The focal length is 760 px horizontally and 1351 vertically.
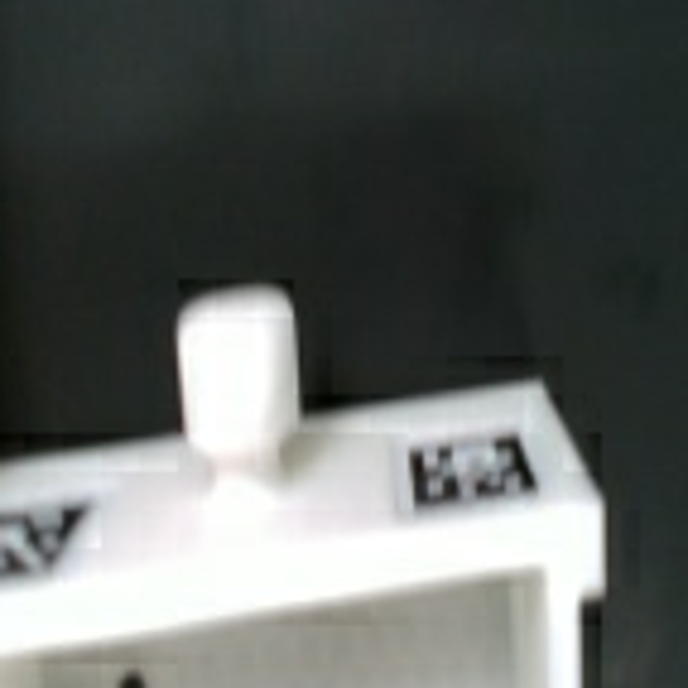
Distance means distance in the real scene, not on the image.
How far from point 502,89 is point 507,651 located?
67 millimetres

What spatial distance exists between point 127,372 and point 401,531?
6.7cm

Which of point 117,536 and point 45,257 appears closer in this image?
point 117,536

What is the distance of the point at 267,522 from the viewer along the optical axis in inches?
4.99

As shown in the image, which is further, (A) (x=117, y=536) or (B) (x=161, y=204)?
(B) (x=161, y=204)

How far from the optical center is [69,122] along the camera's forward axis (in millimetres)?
151

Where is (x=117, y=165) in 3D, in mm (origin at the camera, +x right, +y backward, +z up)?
(-43, -152, 19)

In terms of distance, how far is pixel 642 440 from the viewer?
6.12 inches

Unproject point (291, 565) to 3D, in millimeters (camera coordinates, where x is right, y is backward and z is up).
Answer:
(-8, -119, -19)

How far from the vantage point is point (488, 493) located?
0.402 ft

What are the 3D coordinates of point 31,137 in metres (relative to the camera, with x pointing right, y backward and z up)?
(-0.059, -0.152, 0.022)

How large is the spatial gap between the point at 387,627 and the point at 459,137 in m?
0.060

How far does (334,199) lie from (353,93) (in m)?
0.012

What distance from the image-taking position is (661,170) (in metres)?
0.148

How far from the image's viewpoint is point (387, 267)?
0.501 feet

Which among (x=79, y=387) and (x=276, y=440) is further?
(x=79, y=387)

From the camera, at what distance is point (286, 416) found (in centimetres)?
13.0

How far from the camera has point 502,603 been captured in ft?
0.525

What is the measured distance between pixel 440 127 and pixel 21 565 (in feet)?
0.280

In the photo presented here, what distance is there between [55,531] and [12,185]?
0.043m

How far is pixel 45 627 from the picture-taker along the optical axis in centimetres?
12.1
